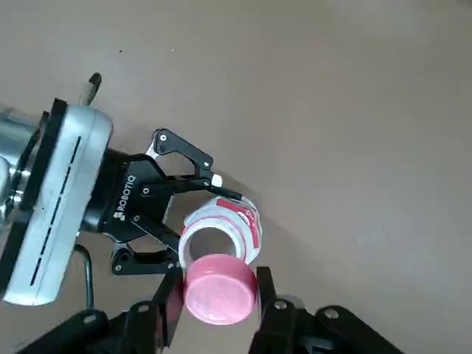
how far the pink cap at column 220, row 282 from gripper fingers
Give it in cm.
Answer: 2.2 cm
